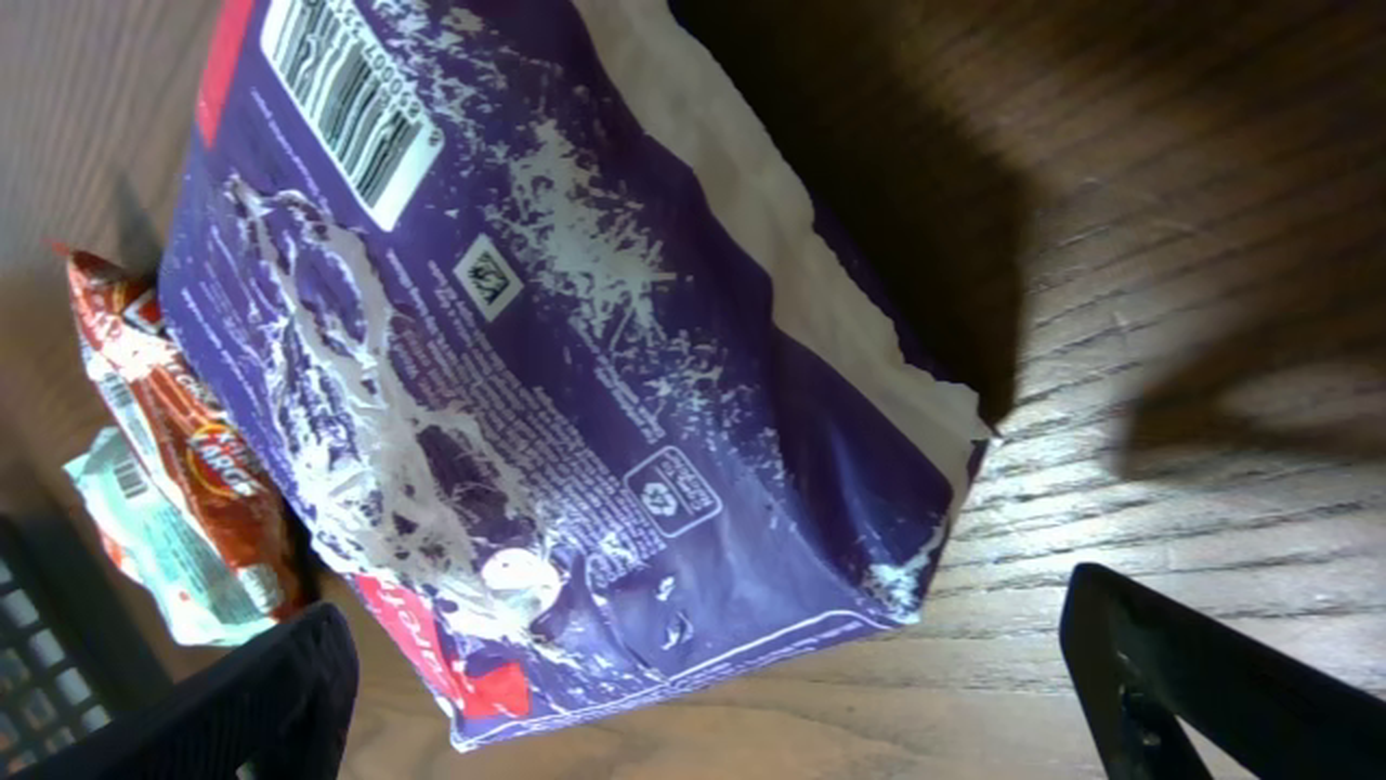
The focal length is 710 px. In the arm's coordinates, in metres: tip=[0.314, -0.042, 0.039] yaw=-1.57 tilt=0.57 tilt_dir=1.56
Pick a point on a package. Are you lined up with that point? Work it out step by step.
Package: pixel (613, 436)
Where the gripper would land: (685, 645)
Gap right in the picture ≈ -0.008 m
Gap up in the picture ≈ 0.030 m
Picture right, in the arm's axes = (cos(yaw), sin(yaw)) = (cos(-1.57), sin(-1.57)) = (0.001, -1.000)
Picture up, in the arm's axes = (-sin(yaw), cos(yaw)) = (1.000, 0.001)
Move = gap right · picture right + gap up · picture up = -0.008 · (0.001, -1.000) + 0.030 · (1.000, 0.001) = (0.030, 0.008) m
Target = tip + move = (0.314, -0.042) + (0.030, 0.008) = (0.344, -0.034) m
Length of the move = √(0.030² + 0.008²) = 0.031 m
Lined up (within 0.02 m)? 0.031 ≥ 0.02, so no
